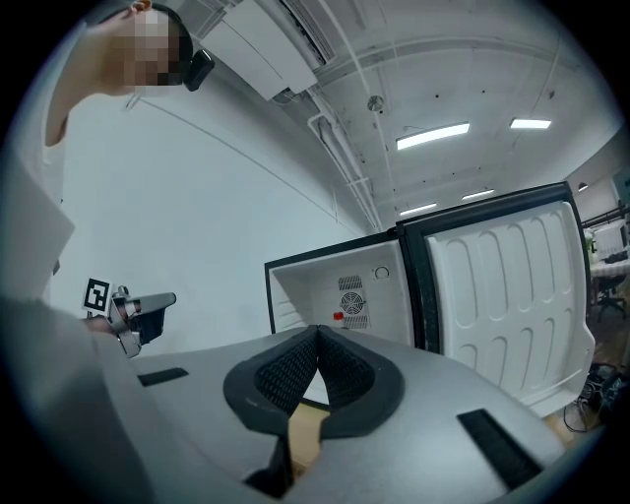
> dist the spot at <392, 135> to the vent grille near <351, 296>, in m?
It comes to 3.11 meters.
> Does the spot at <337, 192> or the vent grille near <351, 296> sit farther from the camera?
The farther one is the spot at <337, 192>.
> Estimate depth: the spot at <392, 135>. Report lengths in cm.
215 centimeters, roughly.
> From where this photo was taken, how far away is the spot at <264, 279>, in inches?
The spot at <264, 279> sits about 37 inches away.
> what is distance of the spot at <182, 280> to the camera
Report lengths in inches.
Close to 21 inches.
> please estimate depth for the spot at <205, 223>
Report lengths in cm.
It's about 66 centimeters away.
